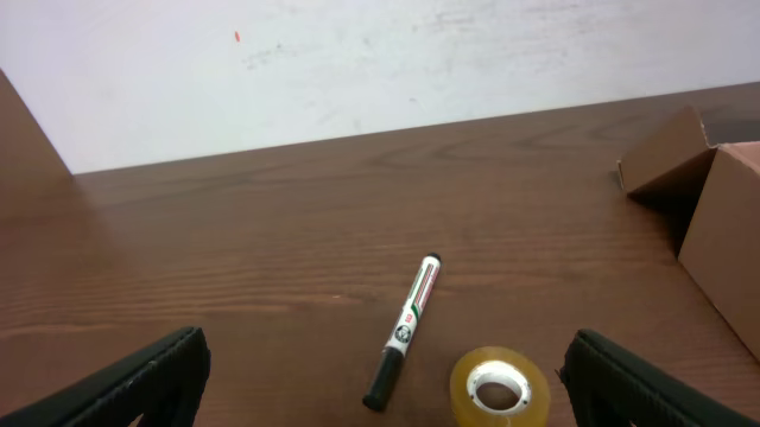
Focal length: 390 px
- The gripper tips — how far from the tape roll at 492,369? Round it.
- 16 cm.
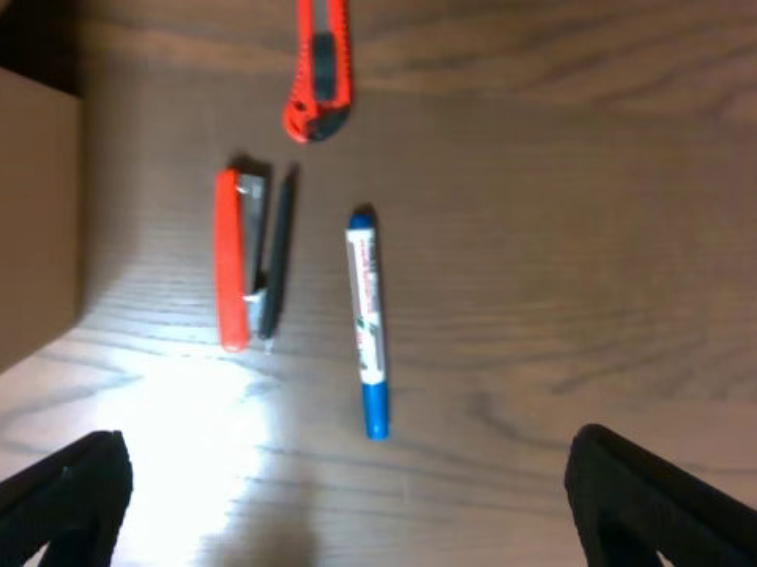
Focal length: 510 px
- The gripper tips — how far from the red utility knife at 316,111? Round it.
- 23 cm.
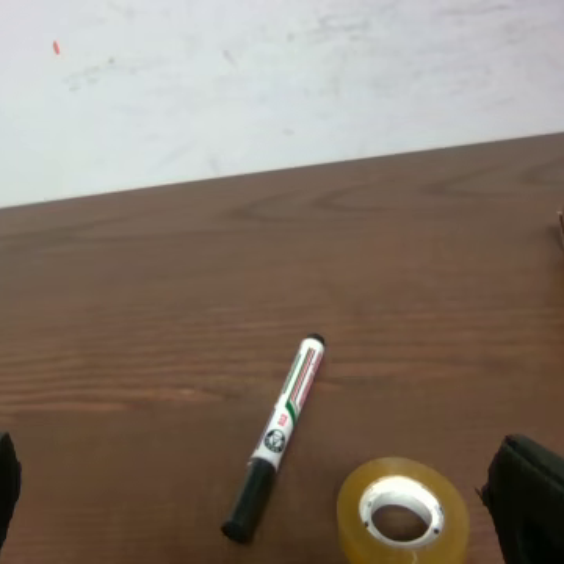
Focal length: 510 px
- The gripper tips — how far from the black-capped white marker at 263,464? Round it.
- 17 cm.
